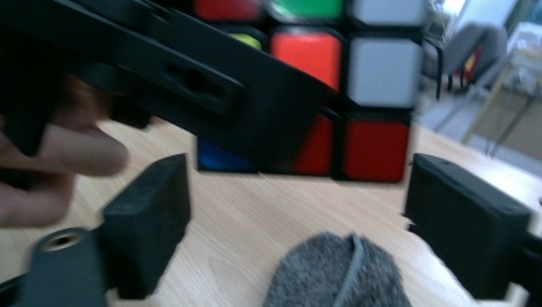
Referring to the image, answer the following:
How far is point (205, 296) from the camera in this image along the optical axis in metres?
0.202

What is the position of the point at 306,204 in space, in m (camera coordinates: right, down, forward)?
(0.037, 0.053, 0.302)

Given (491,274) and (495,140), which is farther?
(495,140)

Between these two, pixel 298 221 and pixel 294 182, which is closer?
pixel 298 221

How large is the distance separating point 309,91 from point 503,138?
163.7cm

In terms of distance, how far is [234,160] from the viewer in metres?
0.066

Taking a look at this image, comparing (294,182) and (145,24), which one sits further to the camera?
(294,182)

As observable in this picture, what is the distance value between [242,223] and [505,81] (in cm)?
149.2

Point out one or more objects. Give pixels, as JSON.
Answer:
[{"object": "grey cloth", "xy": [340, 274]}]

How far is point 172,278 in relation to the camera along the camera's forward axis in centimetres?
21.0

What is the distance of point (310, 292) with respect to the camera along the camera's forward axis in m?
0.168

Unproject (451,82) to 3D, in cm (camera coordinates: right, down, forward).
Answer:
(195.6, -77.1, 311.6)

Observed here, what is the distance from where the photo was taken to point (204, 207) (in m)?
0.274

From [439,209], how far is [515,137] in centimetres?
158.4

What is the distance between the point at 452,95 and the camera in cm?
292.5

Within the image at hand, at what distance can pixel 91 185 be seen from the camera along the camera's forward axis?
27.3 centimetres

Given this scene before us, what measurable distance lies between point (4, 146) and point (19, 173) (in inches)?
0.75

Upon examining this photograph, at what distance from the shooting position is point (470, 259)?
79mm
